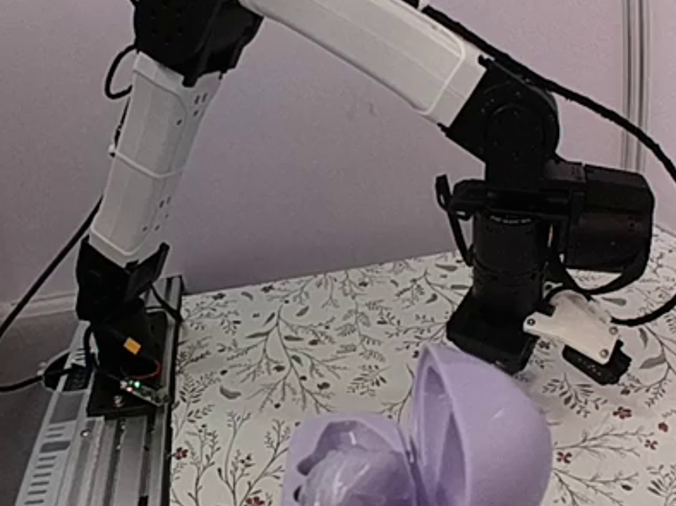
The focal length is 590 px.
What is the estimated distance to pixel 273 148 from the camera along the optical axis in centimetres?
76.4

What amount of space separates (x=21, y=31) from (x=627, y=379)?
79.4 cm

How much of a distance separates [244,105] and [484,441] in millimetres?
716

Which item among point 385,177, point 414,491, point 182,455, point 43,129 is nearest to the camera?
point 414,491

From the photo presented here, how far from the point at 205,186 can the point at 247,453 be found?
0.409 meters

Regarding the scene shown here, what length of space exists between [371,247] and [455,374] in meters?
0.769

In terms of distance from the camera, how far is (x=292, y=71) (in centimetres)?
73.1

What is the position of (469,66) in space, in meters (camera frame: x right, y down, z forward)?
(0.081, -0.115, 0.342)

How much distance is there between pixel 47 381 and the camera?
1.872 ft

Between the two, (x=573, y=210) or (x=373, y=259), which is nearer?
(x=573, y=210)

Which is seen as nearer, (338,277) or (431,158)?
(338,277)

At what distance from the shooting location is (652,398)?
458 millimetres

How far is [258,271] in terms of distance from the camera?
0.823 meters

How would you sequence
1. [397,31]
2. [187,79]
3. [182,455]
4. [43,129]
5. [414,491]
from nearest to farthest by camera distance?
[414,491] → [397,31] → [187,79] → [182,455] → [43,129]

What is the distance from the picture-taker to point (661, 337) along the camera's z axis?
54.5 centimetres

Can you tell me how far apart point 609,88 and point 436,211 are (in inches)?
13.81

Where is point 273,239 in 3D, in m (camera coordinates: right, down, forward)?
(-0.089, -0.019, 0.811)

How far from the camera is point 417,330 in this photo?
24.38 inches

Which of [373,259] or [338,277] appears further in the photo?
[373,259]

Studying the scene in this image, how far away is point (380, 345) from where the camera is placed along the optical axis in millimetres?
599

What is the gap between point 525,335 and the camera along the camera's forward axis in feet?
1.413

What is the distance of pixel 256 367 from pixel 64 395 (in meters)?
0.204

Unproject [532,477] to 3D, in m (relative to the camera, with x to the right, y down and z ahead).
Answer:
(0.024, 0.028, 0.066)
